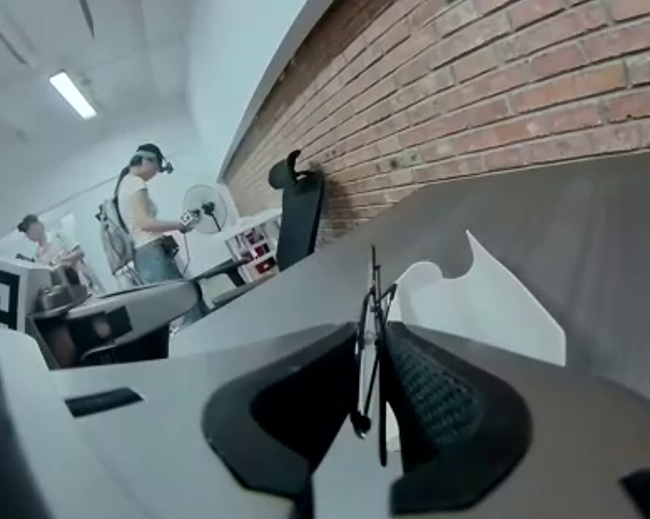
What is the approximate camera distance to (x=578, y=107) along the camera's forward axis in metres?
0.266

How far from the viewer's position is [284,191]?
4.884ft

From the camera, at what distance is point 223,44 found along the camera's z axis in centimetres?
123.8

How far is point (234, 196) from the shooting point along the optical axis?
3.780 meters

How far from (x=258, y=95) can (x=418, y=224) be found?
1267 millimetres

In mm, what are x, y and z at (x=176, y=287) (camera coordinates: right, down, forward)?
(-119, 26, 199)

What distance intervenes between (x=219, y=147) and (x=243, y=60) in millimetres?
1703

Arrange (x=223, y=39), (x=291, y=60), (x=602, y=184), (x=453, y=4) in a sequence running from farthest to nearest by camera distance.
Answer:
1. (x=223, y=39)
2. (x=291, y=60)
3. (x=453, y=4)
4. (x=602, y=184)

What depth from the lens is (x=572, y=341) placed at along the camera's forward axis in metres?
0.125

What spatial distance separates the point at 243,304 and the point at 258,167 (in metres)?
1.928

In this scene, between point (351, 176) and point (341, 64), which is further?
point (351, 176)

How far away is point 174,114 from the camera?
3.610m

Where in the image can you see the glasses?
(375, 279)

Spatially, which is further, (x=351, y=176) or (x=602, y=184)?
(x=351, y=176)

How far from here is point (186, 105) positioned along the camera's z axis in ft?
11.904

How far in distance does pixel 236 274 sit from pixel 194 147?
3.476 m

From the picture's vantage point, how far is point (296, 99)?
1.094 m

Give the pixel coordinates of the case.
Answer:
(488, 299)

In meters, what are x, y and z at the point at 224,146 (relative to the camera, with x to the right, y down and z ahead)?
(-1.039, -1.077, 2.319)
